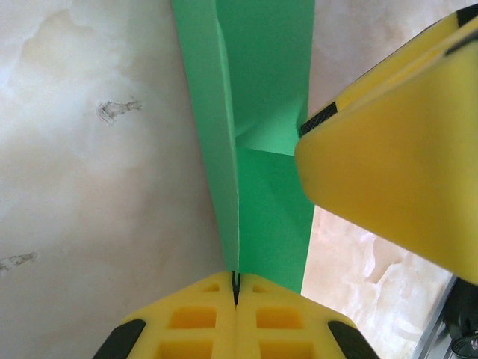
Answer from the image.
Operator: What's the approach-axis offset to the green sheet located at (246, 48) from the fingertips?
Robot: Approximately 56 mm.
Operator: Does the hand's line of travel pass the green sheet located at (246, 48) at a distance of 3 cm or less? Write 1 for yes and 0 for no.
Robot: 0
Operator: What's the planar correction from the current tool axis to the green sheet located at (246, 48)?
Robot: Right: 4 mm, up: 69 mm.
